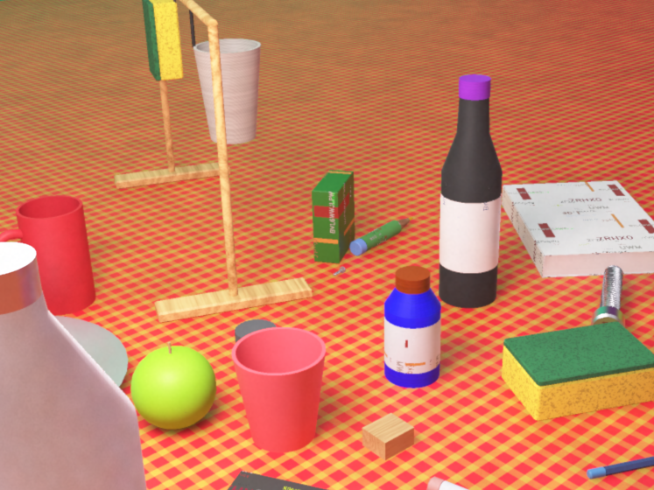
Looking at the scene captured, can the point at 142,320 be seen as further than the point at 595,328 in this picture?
Yes

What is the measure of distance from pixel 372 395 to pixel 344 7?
189.4cm

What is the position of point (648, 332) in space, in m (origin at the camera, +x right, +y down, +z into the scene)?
(0.309, 0.085, 0.905)

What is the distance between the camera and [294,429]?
0.739 meters

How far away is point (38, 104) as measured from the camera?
67.98 inches

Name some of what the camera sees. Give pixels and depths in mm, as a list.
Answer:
- bottle (470, 203): 914 mm
- sponge (163, 38): 1079 mm
- cup (280, 395): 717 mm

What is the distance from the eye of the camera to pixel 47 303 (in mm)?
968

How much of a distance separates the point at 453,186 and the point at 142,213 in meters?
0.476

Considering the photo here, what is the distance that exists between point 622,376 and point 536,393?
7.6cm

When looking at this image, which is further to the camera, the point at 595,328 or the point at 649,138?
the point at 649,138

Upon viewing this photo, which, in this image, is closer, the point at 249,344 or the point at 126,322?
the point at 249,344

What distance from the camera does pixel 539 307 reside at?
3.143ft

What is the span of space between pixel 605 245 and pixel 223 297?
16.44 inches

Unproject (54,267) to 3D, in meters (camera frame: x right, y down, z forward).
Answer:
(-0.274, 0.022, 0.951)

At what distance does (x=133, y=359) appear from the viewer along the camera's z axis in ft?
2.915

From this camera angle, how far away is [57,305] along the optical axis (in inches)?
38.12

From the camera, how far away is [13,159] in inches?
56.69

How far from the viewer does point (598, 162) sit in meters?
1.354
